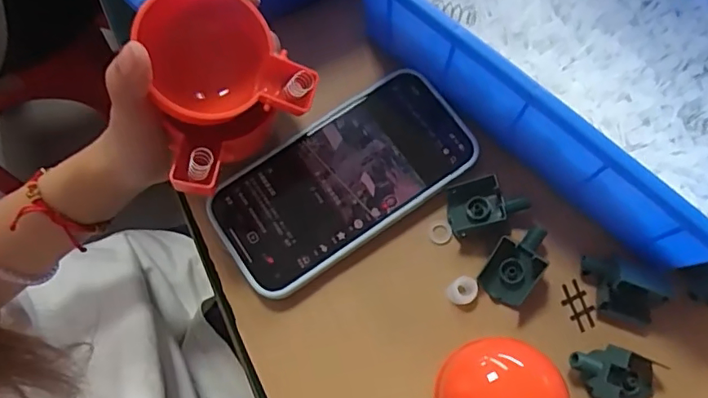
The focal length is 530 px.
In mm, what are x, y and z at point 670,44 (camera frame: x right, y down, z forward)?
(189, -92, 319)

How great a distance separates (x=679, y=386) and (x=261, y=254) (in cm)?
23.2

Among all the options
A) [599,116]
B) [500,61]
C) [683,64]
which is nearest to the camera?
[500,61]

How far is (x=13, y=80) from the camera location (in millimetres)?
736

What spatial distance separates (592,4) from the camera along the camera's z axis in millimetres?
320

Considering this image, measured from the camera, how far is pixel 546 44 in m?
0.305

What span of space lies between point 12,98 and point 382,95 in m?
0.680

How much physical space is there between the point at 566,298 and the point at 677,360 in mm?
63

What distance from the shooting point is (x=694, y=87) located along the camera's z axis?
0.306m

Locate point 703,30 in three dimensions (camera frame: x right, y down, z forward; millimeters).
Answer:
(209, -101, 320)

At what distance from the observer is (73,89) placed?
0.771m

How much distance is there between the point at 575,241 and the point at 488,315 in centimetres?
6.5

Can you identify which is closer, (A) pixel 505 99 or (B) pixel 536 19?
(A) pixel 505 99

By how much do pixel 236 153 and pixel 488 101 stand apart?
137 mm

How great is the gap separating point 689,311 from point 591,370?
67 millimetres

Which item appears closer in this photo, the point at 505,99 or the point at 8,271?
the point at 505,99

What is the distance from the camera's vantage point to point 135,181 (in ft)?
0.995

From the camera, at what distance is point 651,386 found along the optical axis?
0.911 ft

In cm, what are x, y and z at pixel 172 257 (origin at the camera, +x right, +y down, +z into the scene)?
(-17.1, 5.5, 50.2)

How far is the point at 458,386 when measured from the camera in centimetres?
26.6

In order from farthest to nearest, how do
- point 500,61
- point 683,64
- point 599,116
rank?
point 683,64 > point 599,116 > point 500,61

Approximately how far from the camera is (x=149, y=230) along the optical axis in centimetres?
53.9
